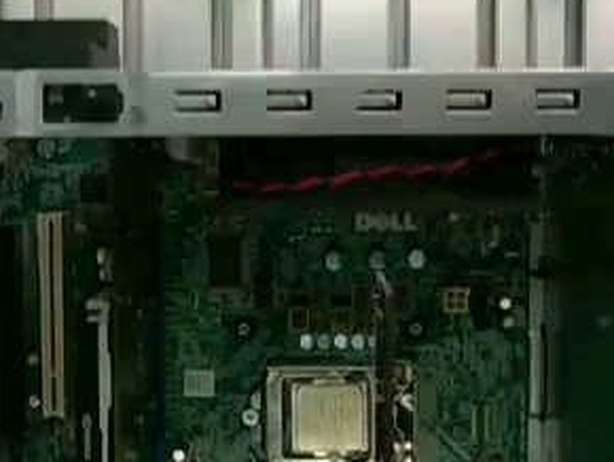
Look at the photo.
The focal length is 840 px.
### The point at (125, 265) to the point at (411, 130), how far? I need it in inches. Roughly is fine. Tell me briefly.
~6 in

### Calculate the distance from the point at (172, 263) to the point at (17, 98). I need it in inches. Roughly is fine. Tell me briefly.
That's roughly 7 in.

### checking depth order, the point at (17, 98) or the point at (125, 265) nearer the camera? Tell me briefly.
The point at (17, 98) is the nearer one.

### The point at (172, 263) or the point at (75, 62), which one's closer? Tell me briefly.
The point at (75, 62) sits closer.

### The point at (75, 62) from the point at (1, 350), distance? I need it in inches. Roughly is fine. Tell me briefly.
Roughly 7 in.

